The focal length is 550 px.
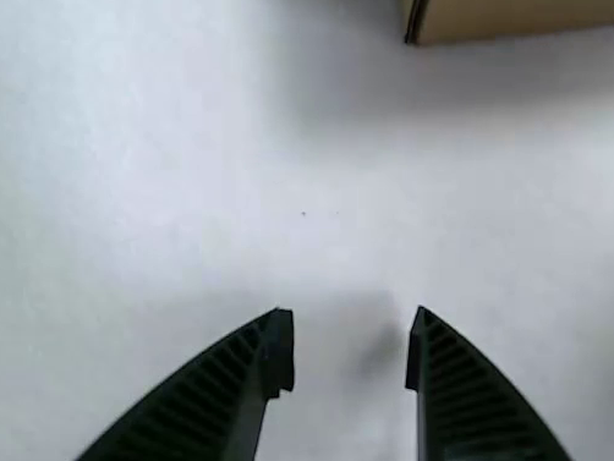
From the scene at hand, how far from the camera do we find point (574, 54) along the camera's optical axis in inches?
5.30

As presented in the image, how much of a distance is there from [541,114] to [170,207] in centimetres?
9.2

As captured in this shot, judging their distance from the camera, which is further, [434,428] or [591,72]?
[591,72]

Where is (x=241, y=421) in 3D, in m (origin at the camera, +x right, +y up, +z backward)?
(-0.011, -0.032, -0.091)

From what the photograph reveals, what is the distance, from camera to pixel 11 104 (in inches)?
5.57

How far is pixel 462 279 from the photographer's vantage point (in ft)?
0.424

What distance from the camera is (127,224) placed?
0.136 metres

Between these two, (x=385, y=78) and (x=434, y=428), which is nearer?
(x=434, y=428)

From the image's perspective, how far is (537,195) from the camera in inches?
5.14

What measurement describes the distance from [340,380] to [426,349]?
27mm

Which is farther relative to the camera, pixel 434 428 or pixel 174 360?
pixel 174 360

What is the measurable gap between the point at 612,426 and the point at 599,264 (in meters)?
0.037

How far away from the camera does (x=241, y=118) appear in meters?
0.137

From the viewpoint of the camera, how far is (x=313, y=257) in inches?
5.19

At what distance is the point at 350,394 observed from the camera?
0.417 ft

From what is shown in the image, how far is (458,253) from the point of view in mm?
130

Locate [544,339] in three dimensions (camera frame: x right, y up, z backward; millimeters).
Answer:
(55, -25, -126)

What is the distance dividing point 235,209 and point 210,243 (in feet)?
0.033

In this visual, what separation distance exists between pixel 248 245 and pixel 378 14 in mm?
66

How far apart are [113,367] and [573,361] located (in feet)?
0.352

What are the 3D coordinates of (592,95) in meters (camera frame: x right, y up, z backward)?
(0.069, 0.032, -0.133)
